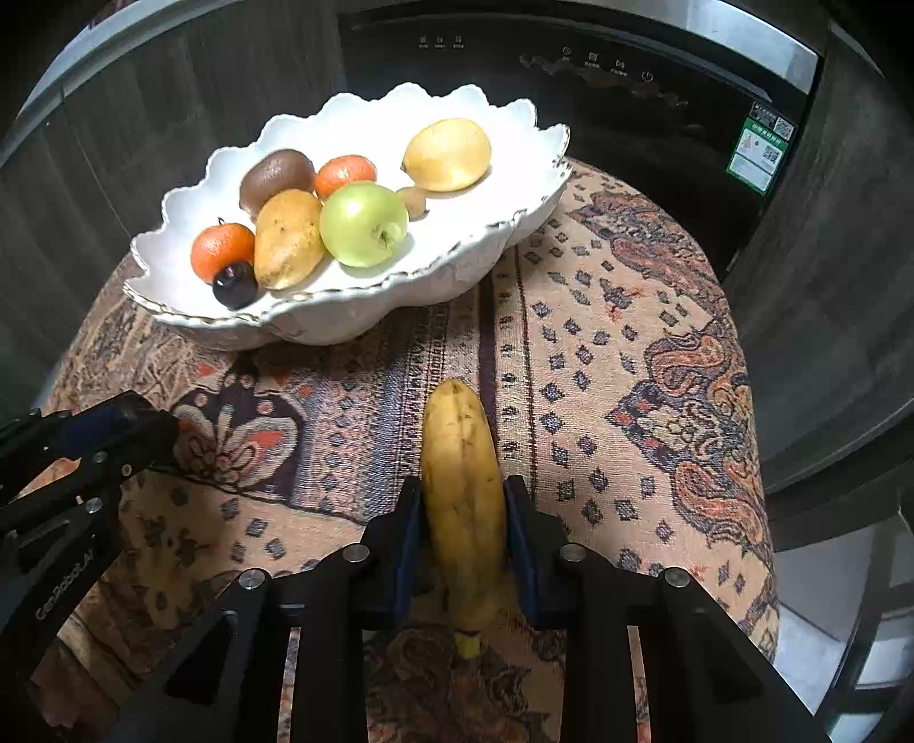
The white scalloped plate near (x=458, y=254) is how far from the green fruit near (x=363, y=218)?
8.0 cm
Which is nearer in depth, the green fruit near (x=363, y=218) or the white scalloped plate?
The white scalloped plate
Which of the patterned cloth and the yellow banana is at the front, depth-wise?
The yellow banana
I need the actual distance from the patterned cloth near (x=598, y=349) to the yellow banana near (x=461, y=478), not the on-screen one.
10.3 cm
